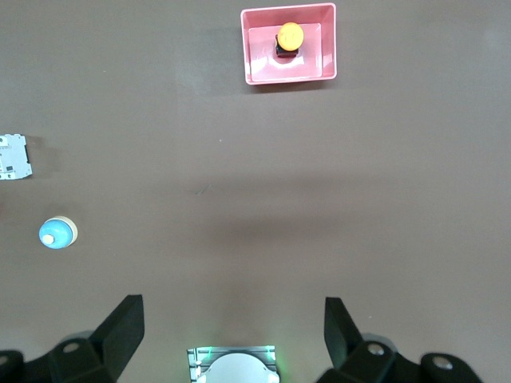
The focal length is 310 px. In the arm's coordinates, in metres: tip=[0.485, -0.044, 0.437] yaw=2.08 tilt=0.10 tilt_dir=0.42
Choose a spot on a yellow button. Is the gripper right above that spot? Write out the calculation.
Yellow button: at (290, 37)
Spot straight below the gripper: (251, 173)
Offset right in the picture ≈ 0.063 m
Offset up in the picture ≈ 0.220 m
Picture right, in the arm's axes = (cos(yaw), sin(yaw)) = (cos(2.08), sin(2.08)) = (-0.487, 0.873)
Picture up, in the arm's axes = (-sin(yaw), cos(yaw)) = (-0.873, -0.487)
Move = offset right * picture right + offset up * picture up = 0.063 * (-0.487, 0.873) + 0.220 * (-0.873, -0.487) = (-0.223, -0.052) m
New position = tip + move = (0.485, -0.044) + (-0.223, -0.052) = (0.262, -0.096) m
Distance to move = sqrt((-0.223)^2 + (-0.052)^2) = 0.229 m
Lined up (within 0.02 m)? 0.229 >= 0.02, so no
